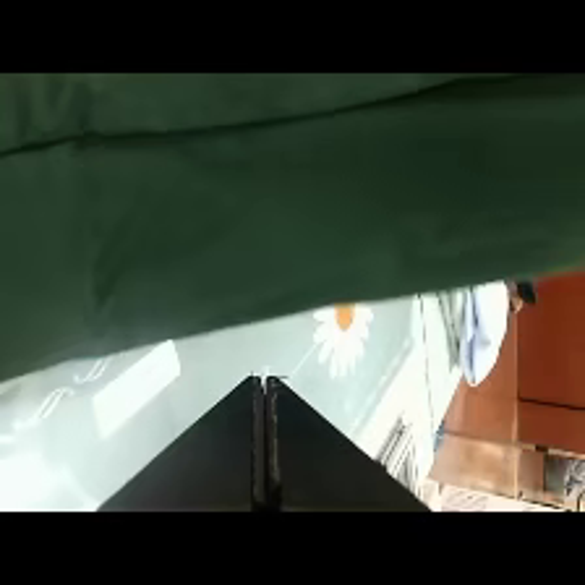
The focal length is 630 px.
The estimated depth of point 233,374 from the camera is 40.2 centimetres.
Seen from the camera, point 40,374 lies at a depth of 27.4 centimetres.
The distance between the camera and point 547,322 comes out to 118.8 centimetres.
Point 395,340 has a depth from the camera of 64.0 centimetres.
Checking point 155,432 against point 312,366, the farther from the camera turns out to be point 312,366.
The estimated distance from point 547,322 to point 312,366 is 85.2 centimetres.
The photo places point 171,387 at a depth of 35.0 centimetres.
